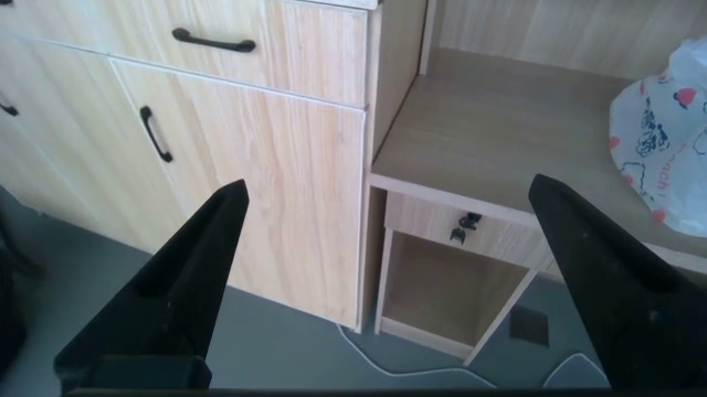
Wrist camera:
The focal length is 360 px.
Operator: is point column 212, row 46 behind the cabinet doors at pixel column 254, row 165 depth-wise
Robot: nope
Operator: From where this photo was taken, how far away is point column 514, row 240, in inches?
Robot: about 21.8 in
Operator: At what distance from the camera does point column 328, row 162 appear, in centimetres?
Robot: about 55.1 cm
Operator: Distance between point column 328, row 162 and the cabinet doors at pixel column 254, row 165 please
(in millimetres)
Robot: about 141 mm
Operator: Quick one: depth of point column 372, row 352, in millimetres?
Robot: about 973 mm
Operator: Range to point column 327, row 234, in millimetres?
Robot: about 682 mm
